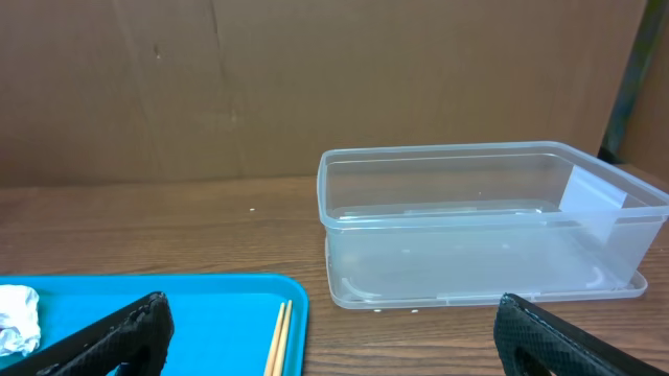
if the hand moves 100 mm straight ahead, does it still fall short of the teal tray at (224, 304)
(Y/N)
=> Y
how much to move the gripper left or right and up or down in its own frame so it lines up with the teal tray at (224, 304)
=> The in-plane displacement from the gripper axis to the teal tray at (224, 304) amounts to 111 mm left and 182 mm down.
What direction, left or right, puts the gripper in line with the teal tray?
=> The lateral correction needed for the teal tray is to the left.
